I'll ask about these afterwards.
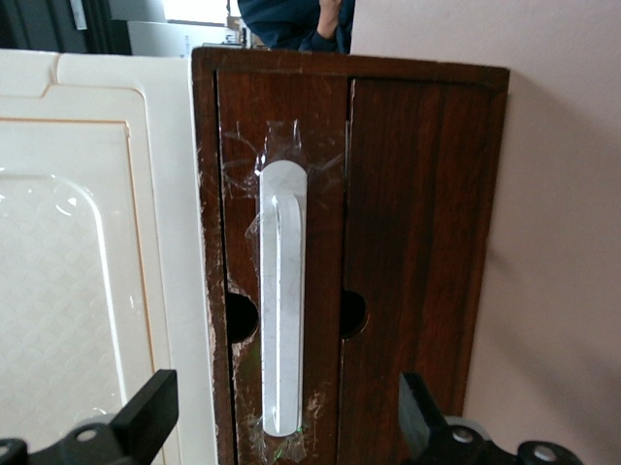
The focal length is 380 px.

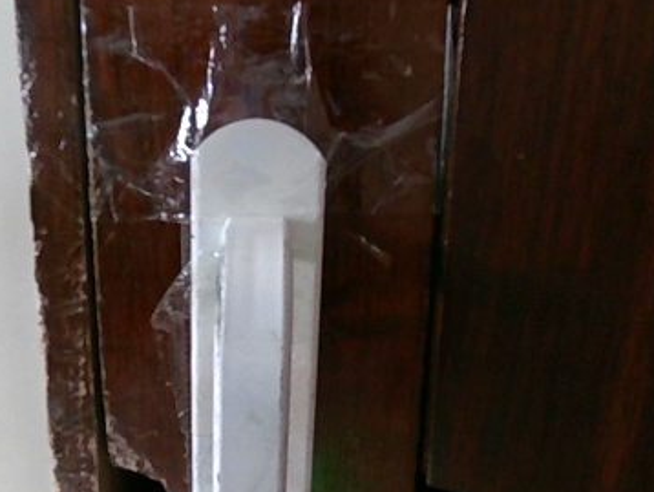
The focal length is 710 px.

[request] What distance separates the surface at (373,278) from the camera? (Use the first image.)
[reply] 10.8 inches
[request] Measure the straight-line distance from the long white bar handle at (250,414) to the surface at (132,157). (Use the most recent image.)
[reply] 2.5 inches
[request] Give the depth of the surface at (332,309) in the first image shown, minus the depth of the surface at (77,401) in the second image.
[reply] 4.1 inches
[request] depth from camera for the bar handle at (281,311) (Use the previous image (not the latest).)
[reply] 9.0 inches
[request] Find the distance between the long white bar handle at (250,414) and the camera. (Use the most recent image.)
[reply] 5.4 inches
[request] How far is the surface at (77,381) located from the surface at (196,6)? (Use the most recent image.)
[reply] 3.7 inches
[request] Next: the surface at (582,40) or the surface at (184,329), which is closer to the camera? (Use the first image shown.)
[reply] The surface at (582,40)
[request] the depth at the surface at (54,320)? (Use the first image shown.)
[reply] 9.8 inches
